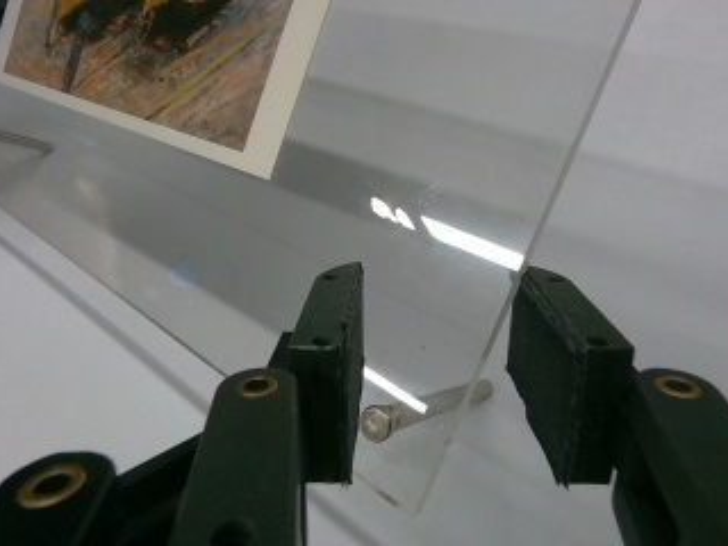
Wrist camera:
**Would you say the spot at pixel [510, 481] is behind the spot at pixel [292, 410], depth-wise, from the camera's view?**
yes

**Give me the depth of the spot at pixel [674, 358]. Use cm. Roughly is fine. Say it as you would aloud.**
fifteen centimetres

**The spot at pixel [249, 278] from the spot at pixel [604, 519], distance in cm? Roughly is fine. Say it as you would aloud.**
sixteen centimetres

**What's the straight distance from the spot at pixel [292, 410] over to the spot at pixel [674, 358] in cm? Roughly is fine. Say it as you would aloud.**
fourteen centimetres

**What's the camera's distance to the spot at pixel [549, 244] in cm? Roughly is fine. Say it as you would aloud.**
nineteen centimetres

